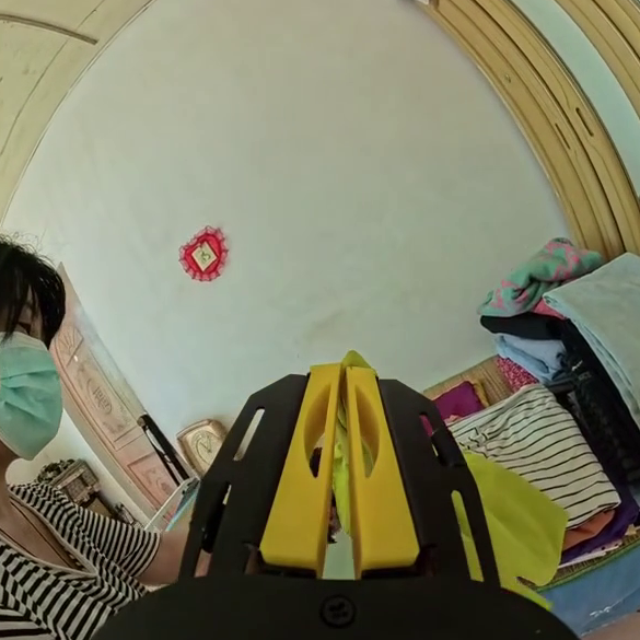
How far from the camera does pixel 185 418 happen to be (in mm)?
2163

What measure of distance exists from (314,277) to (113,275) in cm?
156.5

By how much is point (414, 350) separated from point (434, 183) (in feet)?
3.019

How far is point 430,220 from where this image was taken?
151.2 cm

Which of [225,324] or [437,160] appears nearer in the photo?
[437,160]

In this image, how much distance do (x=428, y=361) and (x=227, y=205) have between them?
1499mm

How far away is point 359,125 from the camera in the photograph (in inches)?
58.26

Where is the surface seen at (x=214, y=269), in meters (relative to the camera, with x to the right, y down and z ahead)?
(-0.654, -0.327, 1.866)

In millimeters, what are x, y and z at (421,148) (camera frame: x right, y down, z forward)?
(505, -910, 1432)

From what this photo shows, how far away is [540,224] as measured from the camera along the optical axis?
4.449ft

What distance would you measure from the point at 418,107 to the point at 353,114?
13.39 inches

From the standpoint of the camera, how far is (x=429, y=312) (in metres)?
1.621

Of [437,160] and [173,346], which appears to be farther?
[173,346]

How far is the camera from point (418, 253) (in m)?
1.568

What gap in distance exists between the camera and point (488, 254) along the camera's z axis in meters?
1.469

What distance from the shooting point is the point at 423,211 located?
1.511 meters

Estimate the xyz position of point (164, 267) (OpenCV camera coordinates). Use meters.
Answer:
(-1.044, -0.382, 1.937)

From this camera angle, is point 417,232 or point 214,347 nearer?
point 417,232

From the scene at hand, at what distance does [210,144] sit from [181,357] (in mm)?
1416

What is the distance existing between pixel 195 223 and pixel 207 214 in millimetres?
102

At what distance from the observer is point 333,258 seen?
1.693 meters
